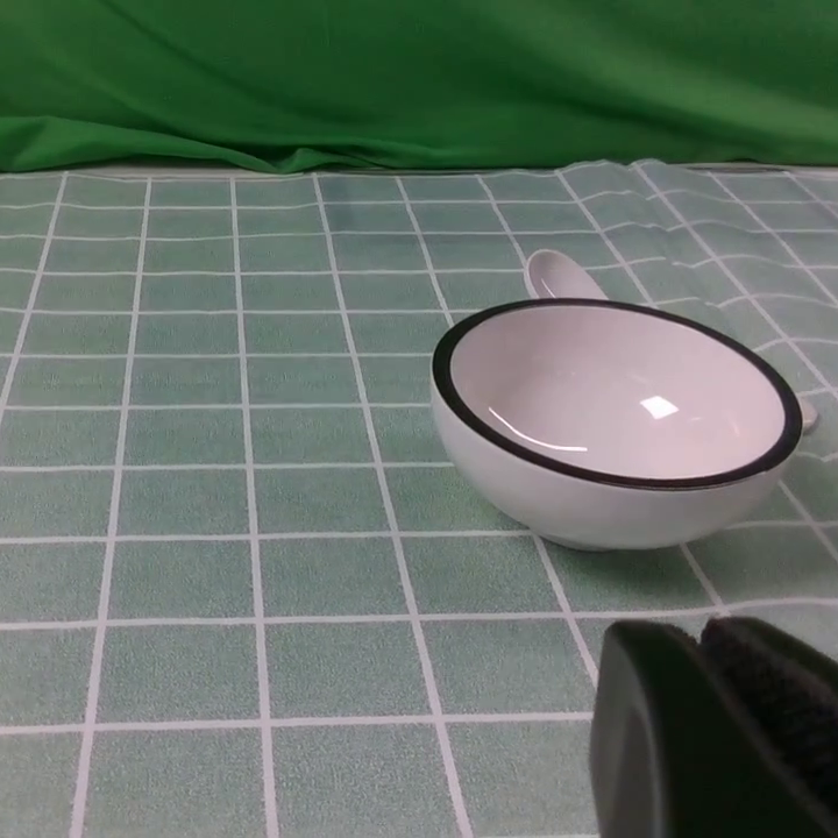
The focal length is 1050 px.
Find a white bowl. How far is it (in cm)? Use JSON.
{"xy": [618, 423], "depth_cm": 36.4}
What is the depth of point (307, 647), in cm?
31.0
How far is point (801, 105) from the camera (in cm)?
63.0
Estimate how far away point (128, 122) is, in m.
0.610
